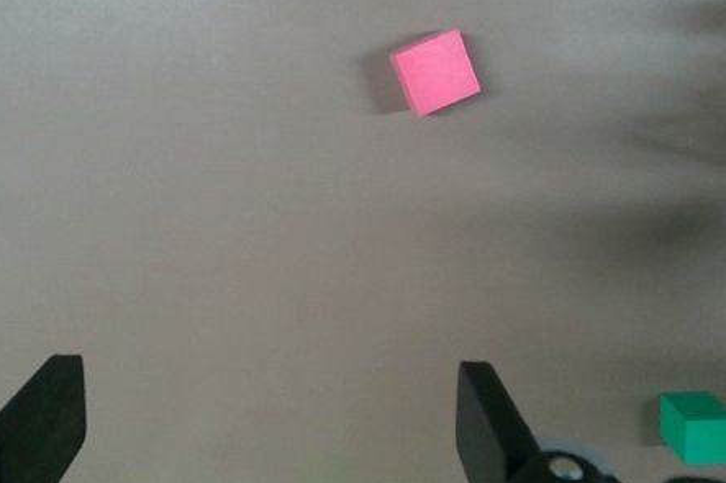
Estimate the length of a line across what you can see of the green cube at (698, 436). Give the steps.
Real span ≈ 7.0 cm
Endpoints: (698, 392), (698, 465)
Apparent span = 465 - 392 = 73 px
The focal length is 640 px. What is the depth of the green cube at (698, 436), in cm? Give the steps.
Depth = focal length × real span / apparent span = 640 × 7.0 / 73 = 61.4 cm
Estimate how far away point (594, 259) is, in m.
0.638
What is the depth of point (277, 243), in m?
0.645
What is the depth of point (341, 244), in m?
0.643
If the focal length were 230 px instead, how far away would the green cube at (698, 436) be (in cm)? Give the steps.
Depth = focal length × real span / apparent span = 230 × 7.0 / 73 = 22.1 cm
